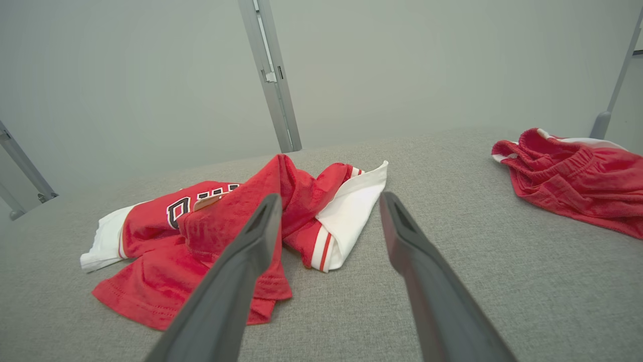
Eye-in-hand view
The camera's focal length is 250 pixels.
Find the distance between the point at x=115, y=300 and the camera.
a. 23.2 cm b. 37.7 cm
a.

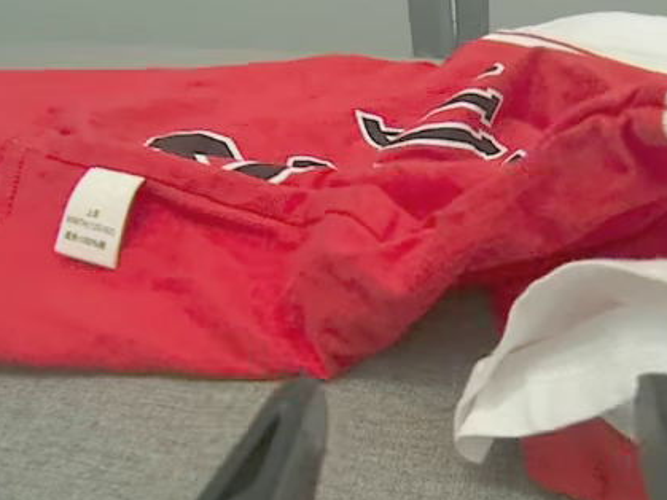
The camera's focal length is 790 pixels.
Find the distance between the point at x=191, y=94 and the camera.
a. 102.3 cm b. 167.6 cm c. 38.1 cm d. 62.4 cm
c.

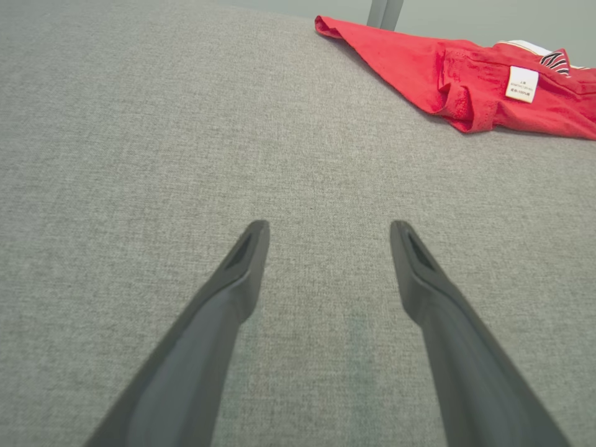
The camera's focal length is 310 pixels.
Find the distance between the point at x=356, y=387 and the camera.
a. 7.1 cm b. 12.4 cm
b.

